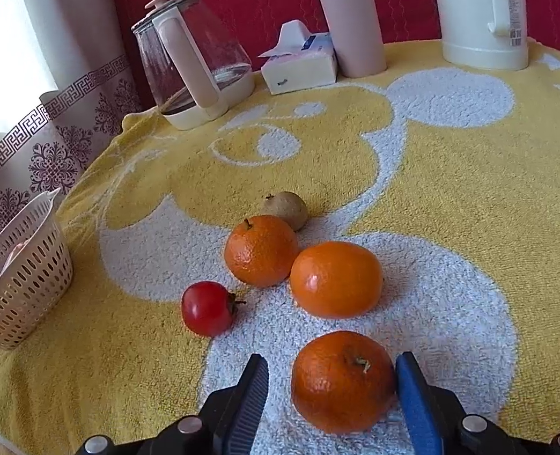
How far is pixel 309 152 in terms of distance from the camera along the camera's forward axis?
0.902 feet

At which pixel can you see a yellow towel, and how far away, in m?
(494,181), 0.181 m

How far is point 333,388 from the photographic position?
96 mm

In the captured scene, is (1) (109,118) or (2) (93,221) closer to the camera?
(2) (93,221)

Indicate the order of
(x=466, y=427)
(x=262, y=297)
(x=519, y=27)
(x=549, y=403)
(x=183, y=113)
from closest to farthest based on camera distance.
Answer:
(x=466, y=427) → (x=549, y=403) → (x=262, y=297) → (x=519, y=27) → (x=183, y=113)

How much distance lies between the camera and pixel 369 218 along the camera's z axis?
195 mm

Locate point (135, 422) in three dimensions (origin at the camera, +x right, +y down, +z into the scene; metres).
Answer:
(-0.083, 0.099, 0.143)

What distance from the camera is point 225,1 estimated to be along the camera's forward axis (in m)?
0.711

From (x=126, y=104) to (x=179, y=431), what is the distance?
102.7 cm

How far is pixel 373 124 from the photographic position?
27.7 centimetres

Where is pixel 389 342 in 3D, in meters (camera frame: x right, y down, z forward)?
(0.048, 0.050, 0.133)

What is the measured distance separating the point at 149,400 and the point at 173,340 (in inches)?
1.55

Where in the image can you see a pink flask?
[350,19]

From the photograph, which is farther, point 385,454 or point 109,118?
point 109,118

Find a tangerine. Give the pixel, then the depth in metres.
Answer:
[343,379], 0.097 metres

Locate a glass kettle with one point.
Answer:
[190,64]

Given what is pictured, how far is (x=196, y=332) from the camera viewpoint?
16.6 centimetres

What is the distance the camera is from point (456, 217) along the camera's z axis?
17.1 centimetres

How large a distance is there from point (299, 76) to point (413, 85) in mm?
153

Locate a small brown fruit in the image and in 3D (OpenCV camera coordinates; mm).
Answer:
[288, 208], at (5, -11, 197)

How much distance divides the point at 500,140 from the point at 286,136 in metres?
0.190

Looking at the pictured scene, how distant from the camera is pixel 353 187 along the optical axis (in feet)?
0.726

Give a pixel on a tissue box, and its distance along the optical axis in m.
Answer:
(299,64), 0.388 m
